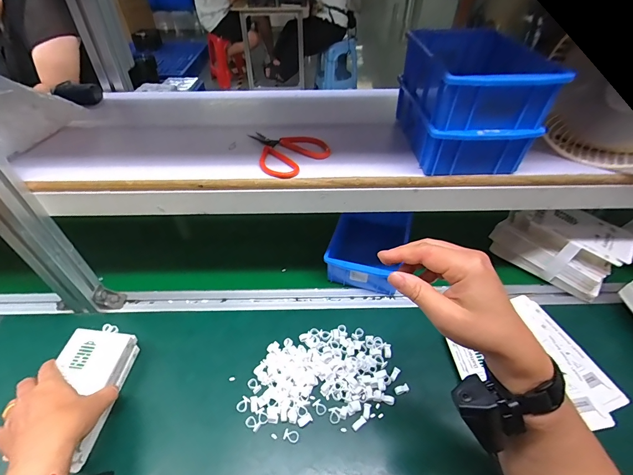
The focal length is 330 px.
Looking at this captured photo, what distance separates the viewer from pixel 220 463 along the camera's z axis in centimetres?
39.0

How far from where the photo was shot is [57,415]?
33.3cm

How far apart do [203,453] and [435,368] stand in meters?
0.32

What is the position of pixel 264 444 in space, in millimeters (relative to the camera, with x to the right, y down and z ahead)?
(-63, 253, 402)

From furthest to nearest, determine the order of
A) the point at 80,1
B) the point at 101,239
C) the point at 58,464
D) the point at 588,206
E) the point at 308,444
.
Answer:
the point at 101,239 > the point at 80,1 > the point at 588,206 > the point at 308,444 > the point at 58,464

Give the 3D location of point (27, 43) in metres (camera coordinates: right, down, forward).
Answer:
(-0.800, -0.539, 0.910)

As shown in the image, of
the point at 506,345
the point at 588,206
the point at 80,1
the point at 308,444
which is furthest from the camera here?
the point at 80,1

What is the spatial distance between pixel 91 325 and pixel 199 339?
0.18m

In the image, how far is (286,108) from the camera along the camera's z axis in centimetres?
61.7

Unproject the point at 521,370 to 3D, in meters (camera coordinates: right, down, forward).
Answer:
(0.164, 0.106, 0.262)

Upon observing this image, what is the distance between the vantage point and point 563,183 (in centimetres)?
42.3

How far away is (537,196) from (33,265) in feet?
2.25

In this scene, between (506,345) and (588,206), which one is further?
(588,206)

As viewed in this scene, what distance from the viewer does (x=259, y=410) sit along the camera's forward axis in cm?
42.6

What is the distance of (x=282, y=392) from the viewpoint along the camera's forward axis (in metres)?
0.44

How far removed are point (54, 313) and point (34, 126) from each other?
0.949 ft

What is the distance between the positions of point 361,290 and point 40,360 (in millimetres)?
502

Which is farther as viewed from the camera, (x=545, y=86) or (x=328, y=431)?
(x=328, y=431)

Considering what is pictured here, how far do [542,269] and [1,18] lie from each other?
1.51m

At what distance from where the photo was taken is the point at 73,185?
0.42 metres

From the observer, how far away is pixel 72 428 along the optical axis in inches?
13.10

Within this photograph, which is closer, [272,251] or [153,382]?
[153,382]

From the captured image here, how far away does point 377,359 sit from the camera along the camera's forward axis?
0.47 meters
